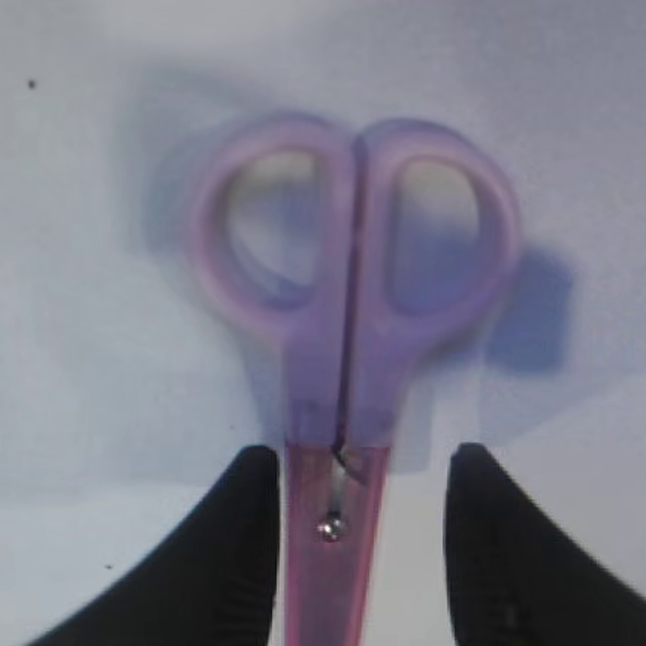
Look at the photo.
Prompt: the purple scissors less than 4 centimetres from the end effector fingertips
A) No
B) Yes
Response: B

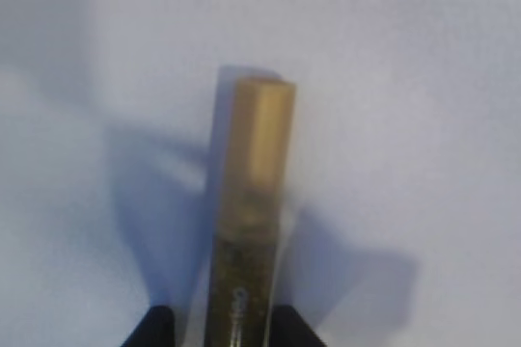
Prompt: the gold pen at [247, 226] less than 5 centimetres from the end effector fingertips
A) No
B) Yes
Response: B

